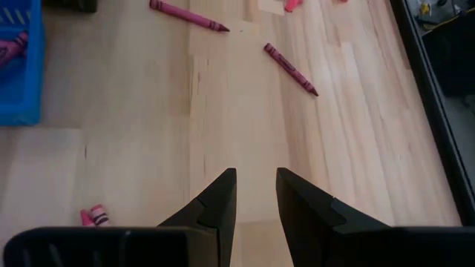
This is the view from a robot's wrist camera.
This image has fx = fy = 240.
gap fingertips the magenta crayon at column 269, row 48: 234 millimeters.
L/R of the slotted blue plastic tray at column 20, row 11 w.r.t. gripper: Left.
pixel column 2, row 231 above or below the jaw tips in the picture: Below.
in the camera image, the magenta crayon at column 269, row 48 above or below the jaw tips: Above.
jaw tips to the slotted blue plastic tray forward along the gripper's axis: 122 millimeters.
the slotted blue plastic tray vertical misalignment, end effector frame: Up: 81 millimeters.
